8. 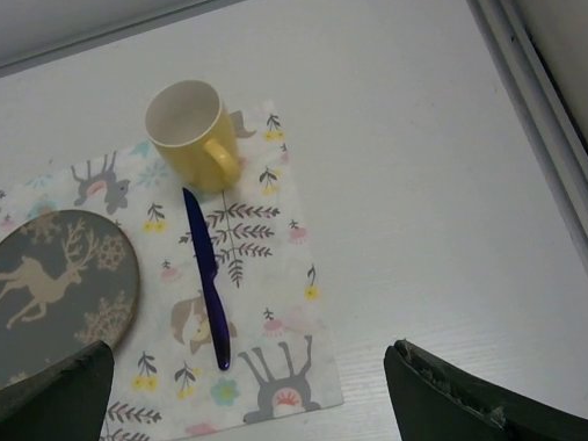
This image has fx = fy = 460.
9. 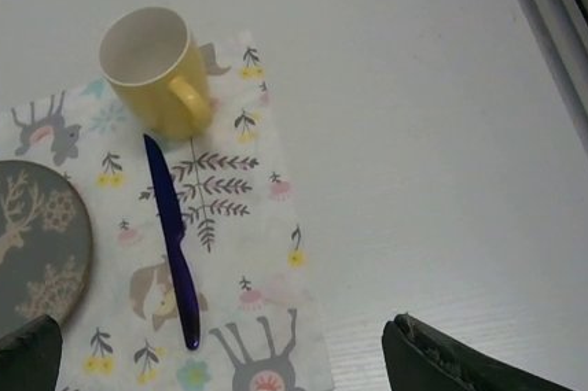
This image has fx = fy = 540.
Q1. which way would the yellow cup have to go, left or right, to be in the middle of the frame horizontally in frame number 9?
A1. right

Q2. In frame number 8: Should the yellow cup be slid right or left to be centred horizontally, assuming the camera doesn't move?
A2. right

